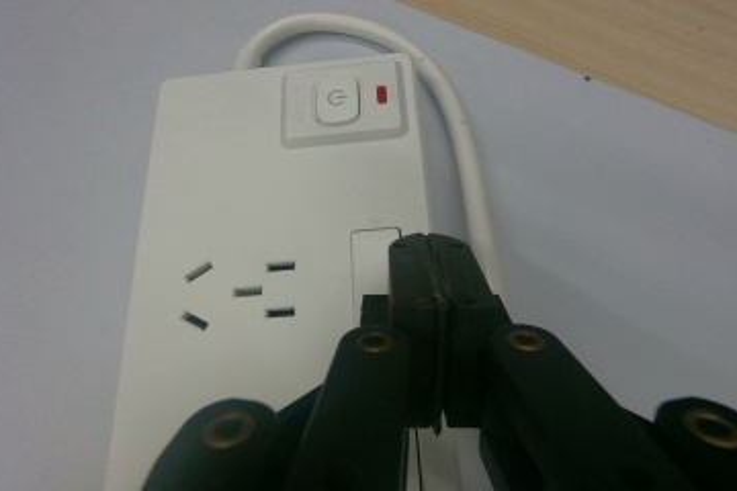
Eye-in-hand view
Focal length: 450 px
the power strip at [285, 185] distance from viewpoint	13.1 centimetres
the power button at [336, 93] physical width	1.3 centimetres
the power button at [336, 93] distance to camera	13.7 centimetres
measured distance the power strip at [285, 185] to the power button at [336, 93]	3.3 centimetres
